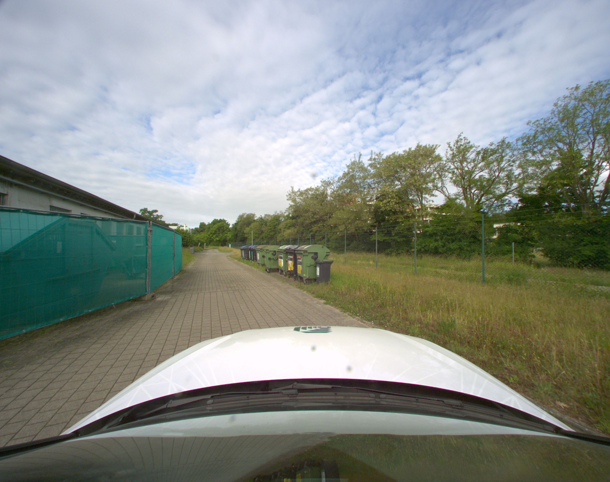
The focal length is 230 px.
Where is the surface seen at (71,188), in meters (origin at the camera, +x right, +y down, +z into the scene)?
(-10.57, -2.26, 10.15)

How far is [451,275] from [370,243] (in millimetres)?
24155

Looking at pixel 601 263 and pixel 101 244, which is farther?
pixel 601 263

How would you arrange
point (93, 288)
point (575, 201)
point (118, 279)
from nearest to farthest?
point (93, 288) → point (118, 279) → point (575, 201)

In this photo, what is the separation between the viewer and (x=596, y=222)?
14450 mm

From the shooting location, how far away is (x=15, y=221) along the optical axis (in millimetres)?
3322

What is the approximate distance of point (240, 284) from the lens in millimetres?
8045

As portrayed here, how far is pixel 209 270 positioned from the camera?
41.7ft

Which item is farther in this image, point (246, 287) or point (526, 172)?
point (526, 172)

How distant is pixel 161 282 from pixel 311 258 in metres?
4.83

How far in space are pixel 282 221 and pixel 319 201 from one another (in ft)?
105

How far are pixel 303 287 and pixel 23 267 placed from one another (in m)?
5.89

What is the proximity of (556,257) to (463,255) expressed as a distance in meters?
5.66

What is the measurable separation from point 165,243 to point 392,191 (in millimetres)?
24624

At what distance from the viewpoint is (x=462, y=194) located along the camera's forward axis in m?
21.4

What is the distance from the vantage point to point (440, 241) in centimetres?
2137

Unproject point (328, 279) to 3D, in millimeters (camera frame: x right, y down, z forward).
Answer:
(630, 1323, 7631)

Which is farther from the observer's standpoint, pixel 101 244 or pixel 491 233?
pixel 491 233

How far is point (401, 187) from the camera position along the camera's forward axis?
81.4ft

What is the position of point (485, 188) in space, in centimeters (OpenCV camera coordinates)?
(1517, -433, 1969)

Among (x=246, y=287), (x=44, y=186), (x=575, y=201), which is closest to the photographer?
(x=246, y=287)

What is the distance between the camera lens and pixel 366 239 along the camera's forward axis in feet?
107

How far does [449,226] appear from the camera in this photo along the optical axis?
21.1 metres
